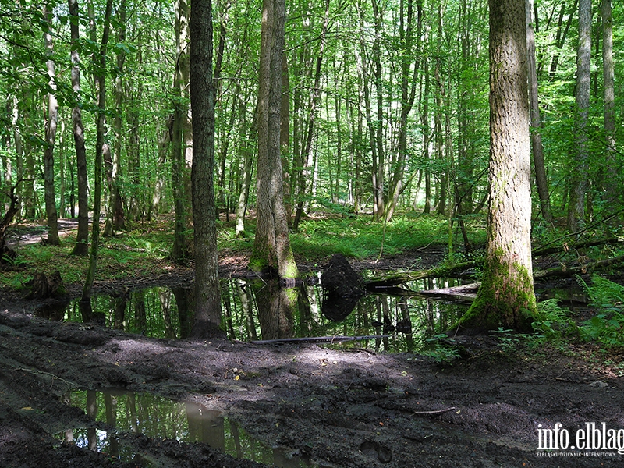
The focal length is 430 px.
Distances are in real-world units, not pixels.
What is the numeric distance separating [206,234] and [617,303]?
21.6 feet

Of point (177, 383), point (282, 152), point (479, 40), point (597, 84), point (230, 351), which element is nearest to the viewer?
point (177, 383)

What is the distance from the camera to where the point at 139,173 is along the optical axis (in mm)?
19784

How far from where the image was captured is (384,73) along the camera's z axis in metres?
28.4

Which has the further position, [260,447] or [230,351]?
[230,351]

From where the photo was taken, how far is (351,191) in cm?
3636

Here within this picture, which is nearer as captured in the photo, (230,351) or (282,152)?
(230,351)

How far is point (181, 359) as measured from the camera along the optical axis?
5588 millimetres

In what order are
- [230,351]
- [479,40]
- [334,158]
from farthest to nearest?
[334,158]
[479,40]
[230,351]

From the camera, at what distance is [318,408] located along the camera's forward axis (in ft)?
13.8

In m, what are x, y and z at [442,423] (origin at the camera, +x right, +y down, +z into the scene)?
(1.16, 1.69, 3.83)

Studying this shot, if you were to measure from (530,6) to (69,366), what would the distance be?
15394 millimetres

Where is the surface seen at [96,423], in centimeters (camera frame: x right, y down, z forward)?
(-192, 168, 380)

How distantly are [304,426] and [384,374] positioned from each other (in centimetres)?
181

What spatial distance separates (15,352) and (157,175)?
1588cm

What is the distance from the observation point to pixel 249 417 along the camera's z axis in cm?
400

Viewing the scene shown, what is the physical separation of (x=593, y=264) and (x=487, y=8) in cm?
1922

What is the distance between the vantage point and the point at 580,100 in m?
13.5

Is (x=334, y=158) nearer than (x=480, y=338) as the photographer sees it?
No

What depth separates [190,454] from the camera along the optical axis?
10.6ft

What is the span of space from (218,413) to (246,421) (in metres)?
0.36

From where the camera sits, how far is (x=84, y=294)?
10017 millimetres

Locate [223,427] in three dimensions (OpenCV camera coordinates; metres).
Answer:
(-0.79, 1.73, 3.85)
